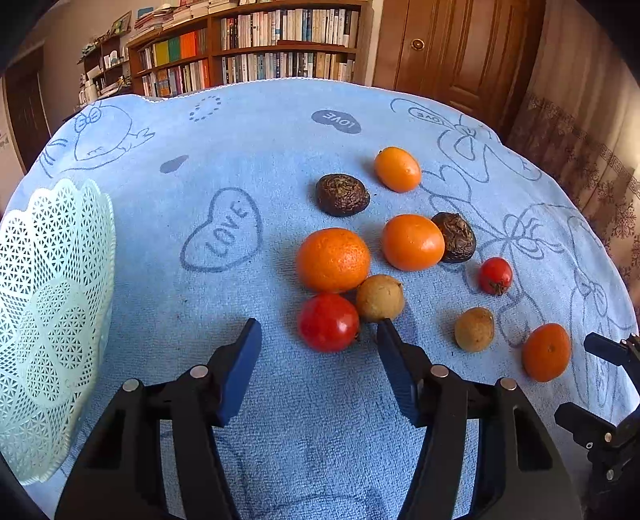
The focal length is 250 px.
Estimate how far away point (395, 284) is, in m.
0.126
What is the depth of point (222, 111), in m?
0.302
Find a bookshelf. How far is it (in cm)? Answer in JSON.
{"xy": [356, 55], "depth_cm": 82.2}
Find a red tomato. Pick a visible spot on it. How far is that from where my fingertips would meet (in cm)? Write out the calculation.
Where the fingertips would meet: at (316, 326), depth ≈ 13.1 cm
Red tomato: at (327, 320), depth ≈ 10.8 cm
Forward = object depth - fingertip depth = 10.8 - 13.1 = -2.3 cm
Right of the fingertips ≈ 0.5 cm
Down from the fingertips ≈ -0.9 cm
Distance = √(forward² + right² + down²) = √((-2.3)² + 0.5² + (-0.9)²) = 2.5 cm
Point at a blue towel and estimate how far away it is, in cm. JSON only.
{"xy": [210, 177], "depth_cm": 19.9}
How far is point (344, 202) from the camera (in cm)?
17.3
